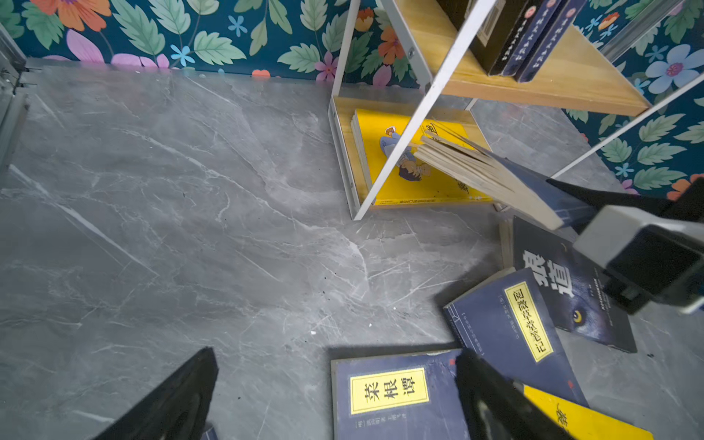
The surface at (220, 417) and the surface at (476, 301): which is further from the camera? Reply in plain English.
Answer:
Between the surface at (220, 417) and the surface at (476, 301), the greater distance from the camera belongs to the surface at (476, 301).
please estimate depth for the held navy paperback at pixel (488, 175)
A rough figure will do. Reply in plain English.
Answer:
The camera is separated from the held navy paperback at pixel (488, 175) by 201 mm.
Please tell me the depth of the surface at (432, 284) as seen from the camera. A rough figure will do. Reply in plain English.
Answer:
The distance from the camera to the surface at (432, 284) comes out to 344 mm.
So which is further, the surface at (429, 213) or the surface at (513, 95)? Reply in plain English.
Answer:
Ranking the surface at (429, 213) and the surface at (513, 95) by depth, the farther comes out as the surface at (429, 213).
For the surface at (468, 314) and the surface at (490, 194), whose distance to the camera is larger? Reply in plain English.
Answer:
As for the surface at (468, 314) and the surface at (490, 194), the farther away is the surface at (468, 314).
